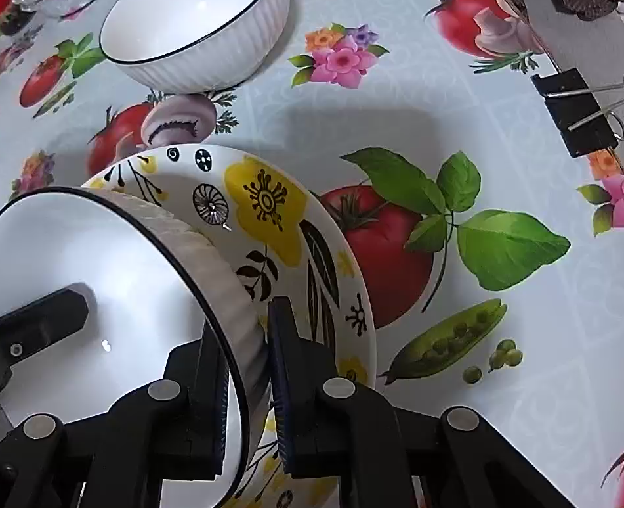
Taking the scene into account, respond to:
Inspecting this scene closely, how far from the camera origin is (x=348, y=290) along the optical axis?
125 mm

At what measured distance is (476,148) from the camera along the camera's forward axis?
17.8 centimetres

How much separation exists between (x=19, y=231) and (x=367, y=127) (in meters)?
0.166

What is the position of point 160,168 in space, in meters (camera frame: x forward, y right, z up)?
(0.164, -0.066, 0.037)

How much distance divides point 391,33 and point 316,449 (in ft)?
0.729

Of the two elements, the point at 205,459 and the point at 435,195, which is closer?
the point at 205,459

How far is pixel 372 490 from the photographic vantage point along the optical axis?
5.7cm

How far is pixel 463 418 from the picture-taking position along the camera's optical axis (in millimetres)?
75

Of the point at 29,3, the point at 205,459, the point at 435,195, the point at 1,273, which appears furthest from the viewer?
the point at 29,3

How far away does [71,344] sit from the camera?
0.145 meters

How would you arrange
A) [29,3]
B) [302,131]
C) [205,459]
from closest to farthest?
1. [205,459]
2. [302,131]
3. [29,3]

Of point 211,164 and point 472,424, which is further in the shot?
point 211,164

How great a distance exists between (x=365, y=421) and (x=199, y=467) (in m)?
0.033

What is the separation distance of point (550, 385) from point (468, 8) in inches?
8.25

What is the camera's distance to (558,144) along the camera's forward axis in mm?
167

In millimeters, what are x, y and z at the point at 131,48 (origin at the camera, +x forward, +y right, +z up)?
(205, -107, 125)

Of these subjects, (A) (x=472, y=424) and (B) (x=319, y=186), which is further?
(B) (x=319, y=186)

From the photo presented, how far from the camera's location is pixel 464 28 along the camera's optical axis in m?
0.200

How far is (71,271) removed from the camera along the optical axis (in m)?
0.140

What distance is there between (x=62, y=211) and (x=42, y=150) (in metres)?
0.201

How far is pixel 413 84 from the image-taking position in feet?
0.647

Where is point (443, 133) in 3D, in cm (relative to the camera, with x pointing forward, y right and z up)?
(18.5, 6.6, 5.7)
